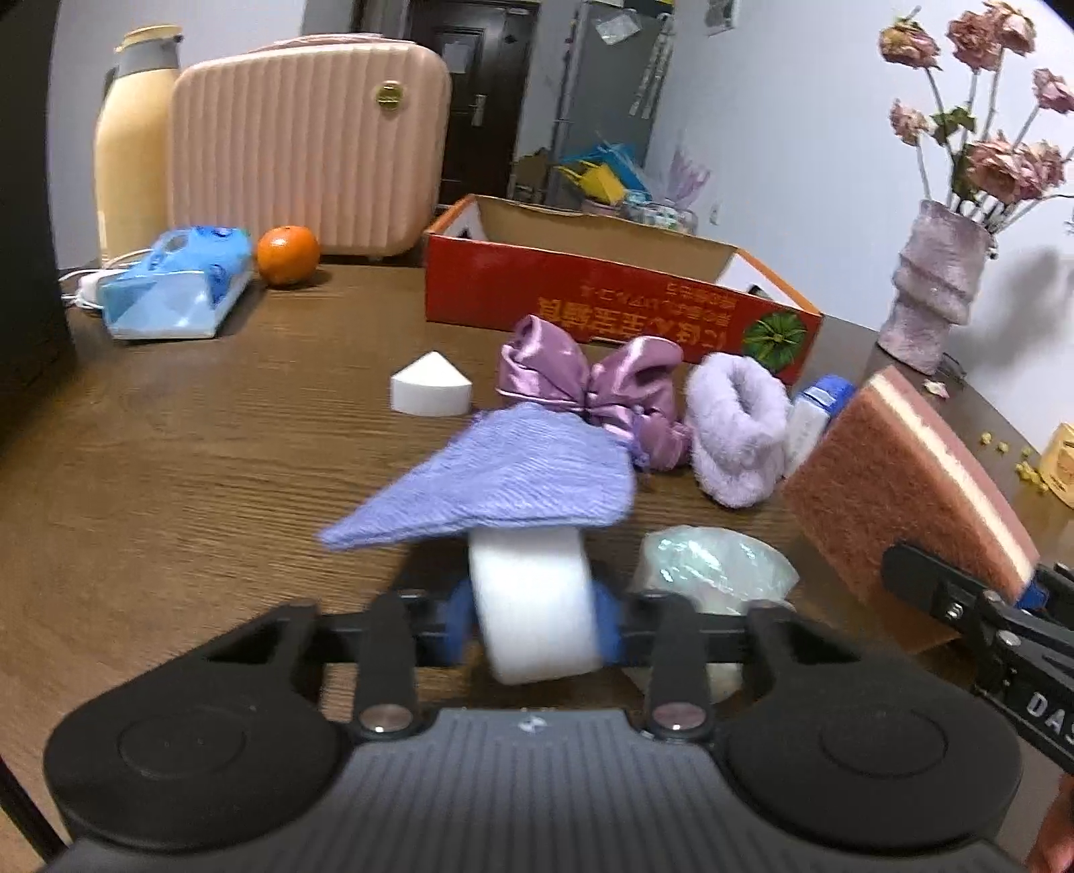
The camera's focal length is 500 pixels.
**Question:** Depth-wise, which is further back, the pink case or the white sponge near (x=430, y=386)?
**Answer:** pink case

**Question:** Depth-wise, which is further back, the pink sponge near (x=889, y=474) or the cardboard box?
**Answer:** cardboard box

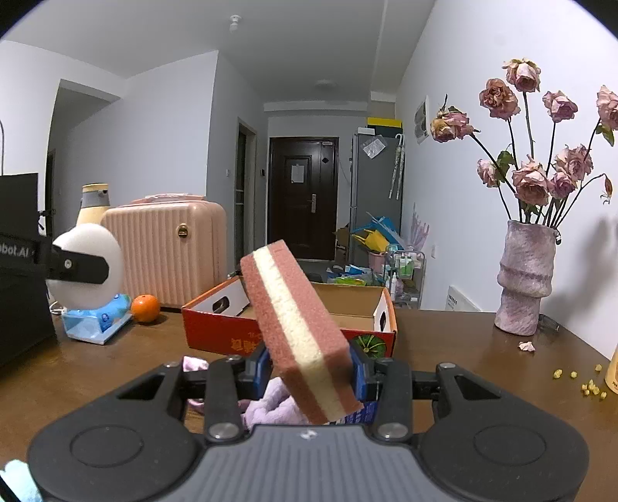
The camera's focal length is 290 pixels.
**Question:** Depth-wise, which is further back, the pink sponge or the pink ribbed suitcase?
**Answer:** pink ribbed suitcase

